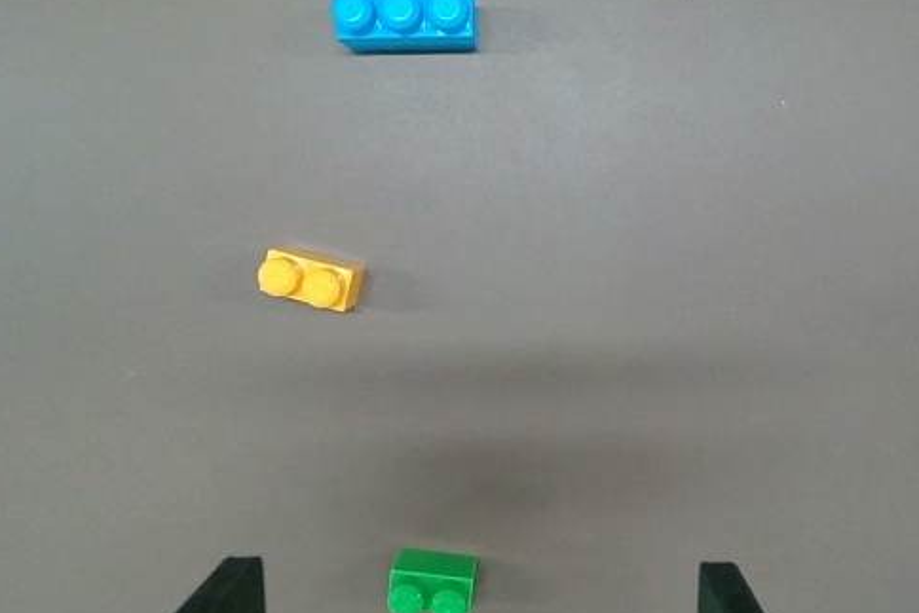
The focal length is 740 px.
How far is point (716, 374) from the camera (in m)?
0.568
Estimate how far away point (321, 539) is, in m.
0.583
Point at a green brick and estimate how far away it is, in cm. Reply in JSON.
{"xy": [433, 585], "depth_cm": 54.5}
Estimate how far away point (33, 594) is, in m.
0.589
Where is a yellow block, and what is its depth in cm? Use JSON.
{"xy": [312, 281], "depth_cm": 51.2}
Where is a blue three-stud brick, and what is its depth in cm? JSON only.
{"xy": [407, 19], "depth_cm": 48.7}
